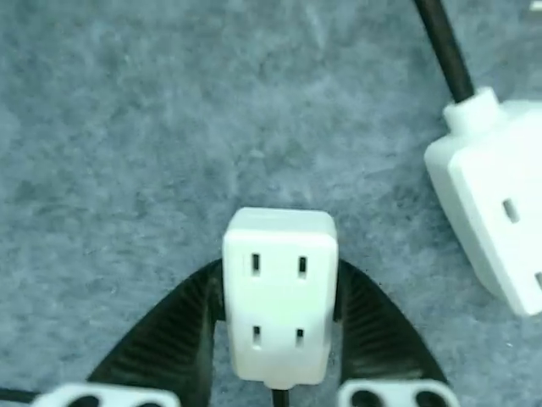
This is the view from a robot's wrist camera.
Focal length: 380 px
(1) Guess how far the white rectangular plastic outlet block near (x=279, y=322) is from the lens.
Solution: 108 mm.
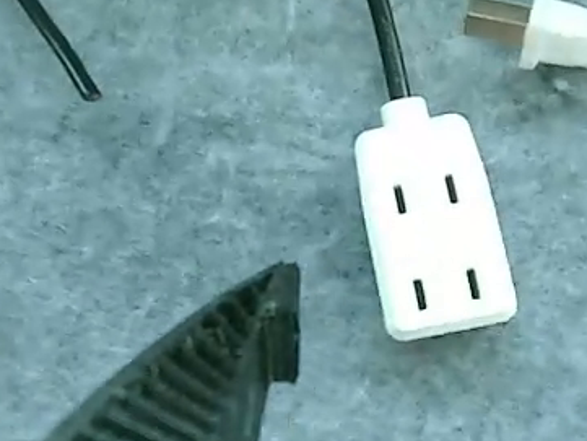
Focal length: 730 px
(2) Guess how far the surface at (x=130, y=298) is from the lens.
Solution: 203 mm.
